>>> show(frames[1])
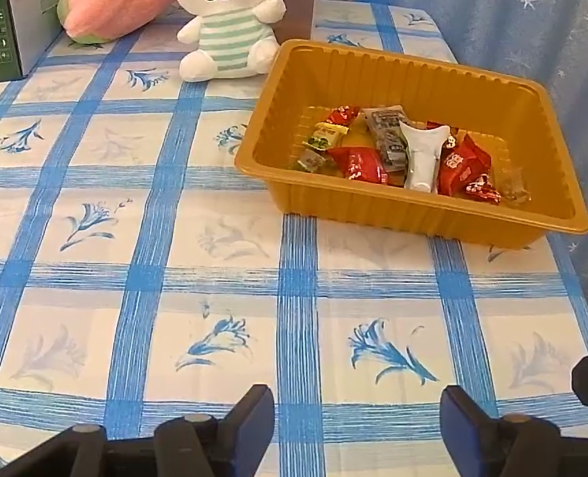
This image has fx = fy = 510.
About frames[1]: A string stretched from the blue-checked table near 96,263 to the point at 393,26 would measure 21.4 inches.
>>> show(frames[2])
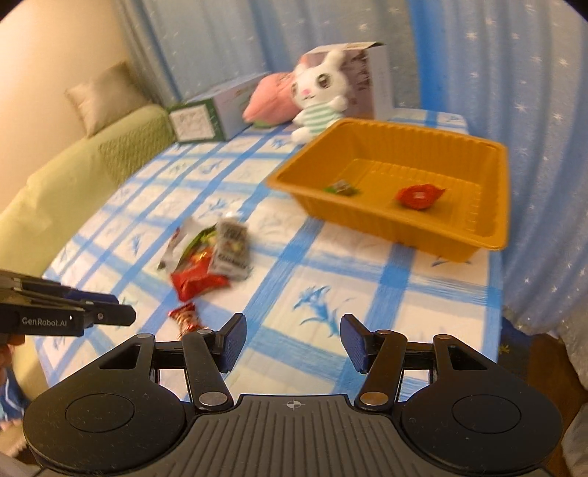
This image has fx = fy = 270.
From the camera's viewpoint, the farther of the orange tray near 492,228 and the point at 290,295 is the point at 290,295.
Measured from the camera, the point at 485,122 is 19.4 inches away.
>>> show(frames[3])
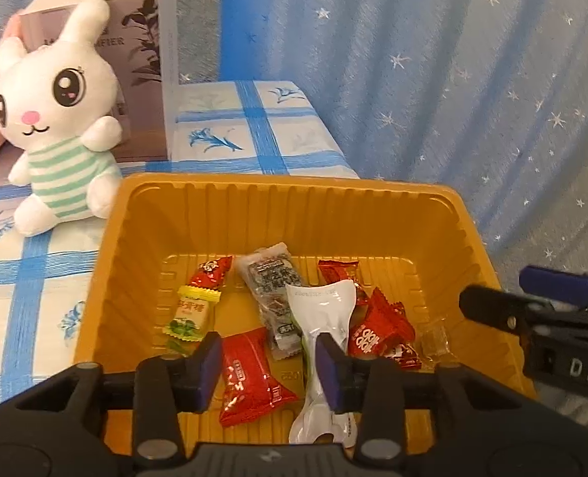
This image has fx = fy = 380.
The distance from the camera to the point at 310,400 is 8.7 inches.
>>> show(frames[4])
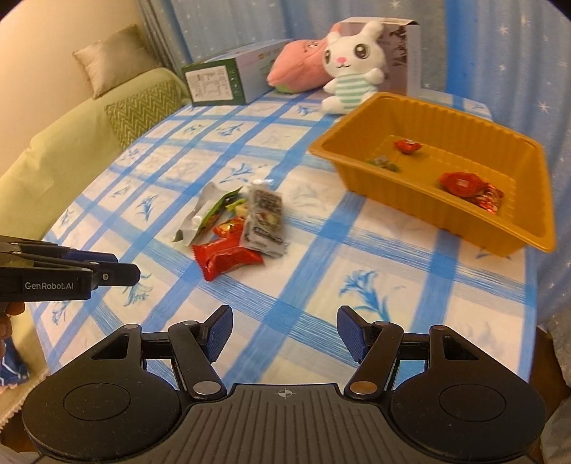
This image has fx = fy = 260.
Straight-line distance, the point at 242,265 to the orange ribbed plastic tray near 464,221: 9.2 inches.
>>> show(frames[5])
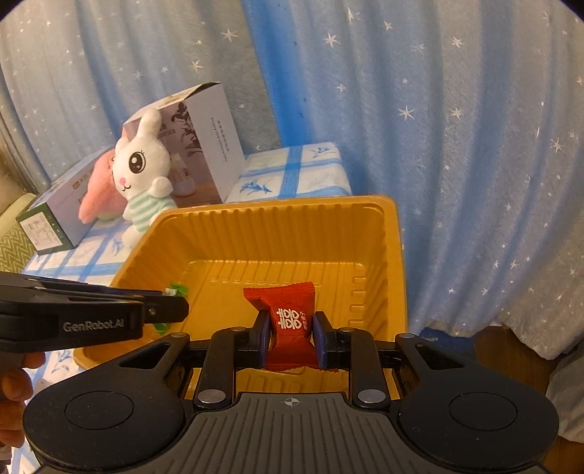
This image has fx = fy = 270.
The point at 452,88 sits 13.3 inches from the camera.
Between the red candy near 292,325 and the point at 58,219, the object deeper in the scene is the point at 58,219.
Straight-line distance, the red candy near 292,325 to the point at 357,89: 18.6 inches.
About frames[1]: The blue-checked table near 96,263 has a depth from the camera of 15.3 inches.
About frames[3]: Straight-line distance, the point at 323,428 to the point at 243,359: 2.6 inches.
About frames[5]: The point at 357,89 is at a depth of 17.2 inches.
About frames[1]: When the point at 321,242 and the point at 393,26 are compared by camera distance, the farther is the point at 393,26.
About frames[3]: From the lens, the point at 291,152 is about 16.8 inches away.
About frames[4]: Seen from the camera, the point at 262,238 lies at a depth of 10.7 inches.
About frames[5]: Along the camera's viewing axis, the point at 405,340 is 3.3 inches out.
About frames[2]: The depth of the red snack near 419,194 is 12.2 inches.
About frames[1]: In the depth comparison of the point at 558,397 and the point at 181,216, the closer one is the point at 558,397.
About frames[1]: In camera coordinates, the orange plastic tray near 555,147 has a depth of 16.2 inches.
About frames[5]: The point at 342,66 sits 16.7 inches from the camera.
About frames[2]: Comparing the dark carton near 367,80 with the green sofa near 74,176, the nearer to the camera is the dark carton.
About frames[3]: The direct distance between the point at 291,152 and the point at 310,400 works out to 11.3 inches.
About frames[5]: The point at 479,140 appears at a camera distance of 15.1 inches.
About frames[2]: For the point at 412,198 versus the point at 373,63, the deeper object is the point at 373,63.
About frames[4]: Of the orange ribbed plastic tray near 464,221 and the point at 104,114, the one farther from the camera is the point at 104,114.
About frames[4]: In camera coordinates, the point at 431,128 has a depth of 13.0 inches.
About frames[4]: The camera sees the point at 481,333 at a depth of 7.2 inches.
